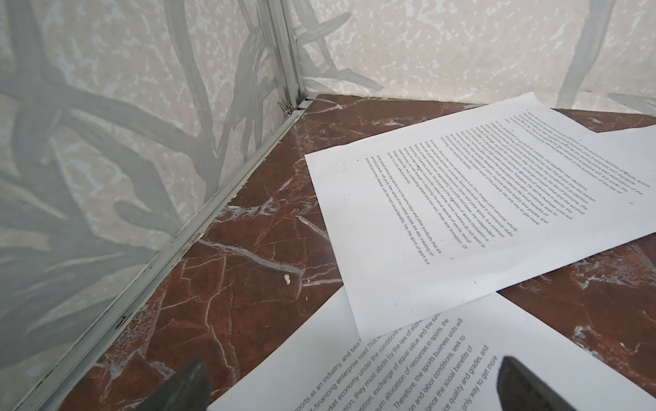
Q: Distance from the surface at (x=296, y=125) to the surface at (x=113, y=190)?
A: 205mm
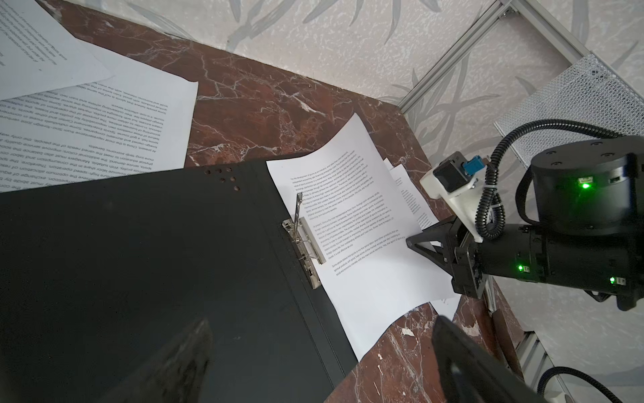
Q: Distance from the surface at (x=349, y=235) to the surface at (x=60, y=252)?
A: 337mm
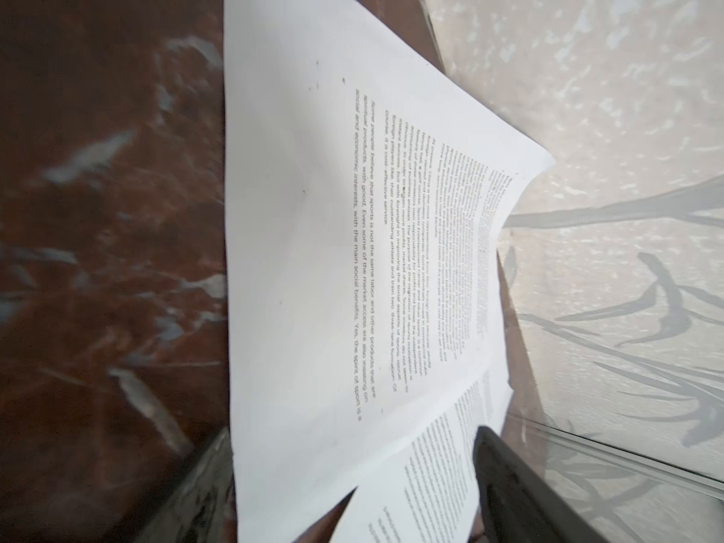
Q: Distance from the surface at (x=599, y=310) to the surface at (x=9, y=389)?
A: 532mm
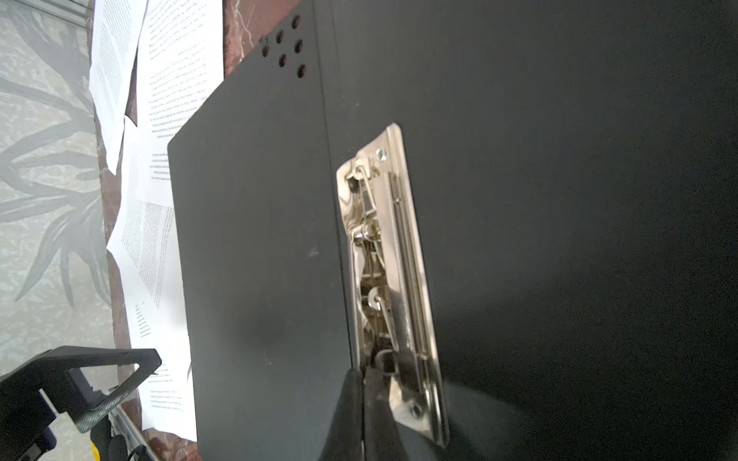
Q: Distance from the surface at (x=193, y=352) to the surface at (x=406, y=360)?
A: 220mm
